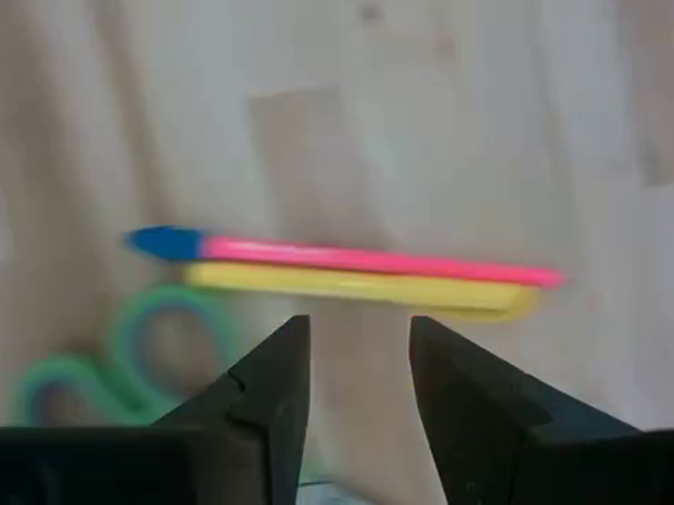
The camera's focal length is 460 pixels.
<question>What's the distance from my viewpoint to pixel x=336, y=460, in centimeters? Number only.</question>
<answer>17.7</answer>
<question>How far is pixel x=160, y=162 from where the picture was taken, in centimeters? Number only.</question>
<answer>15.6</answer>
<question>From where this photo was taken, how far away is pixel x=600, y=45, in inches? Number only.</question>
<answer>8.3</answer>
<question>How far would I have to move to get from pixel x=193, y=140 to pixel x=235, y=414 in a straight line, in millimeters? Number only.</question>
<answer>122</answer>
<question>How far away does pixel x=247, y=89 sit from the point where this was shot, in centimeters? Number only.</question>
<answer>16.4</answer>
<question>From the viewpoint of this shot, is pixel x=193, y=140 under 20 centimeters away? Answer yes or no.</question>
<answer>yes</answer>
